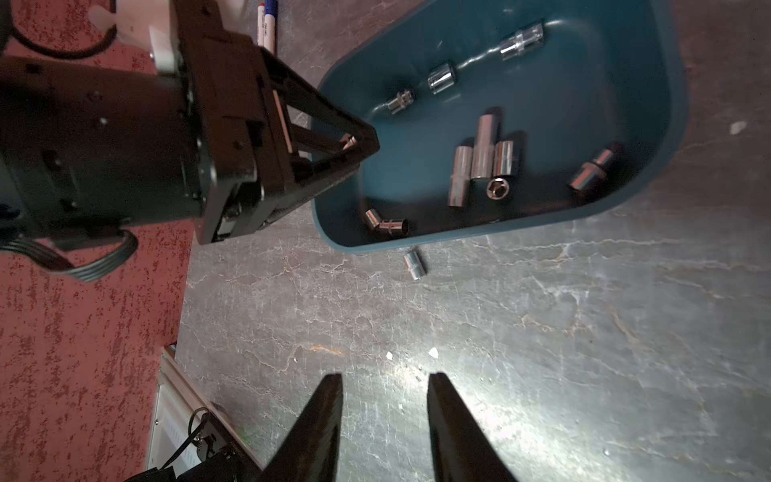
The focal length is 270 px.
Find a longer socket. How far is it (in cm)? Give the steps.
Position in the image: (488, 121)
Endpoints: (480, 177), (488, 114)
Apparent span = √((488 − 480)² + (177 − 114)²) = 64 px
Actual span ≈ 4.8 cm
Depth = focal length × actual span / apparent span = 270 × 4.8 / 64 = 20.2 cm
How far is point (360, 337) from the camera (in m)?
0.295
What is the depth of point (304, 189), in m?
0.121
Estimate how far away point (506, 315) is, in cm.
21.7
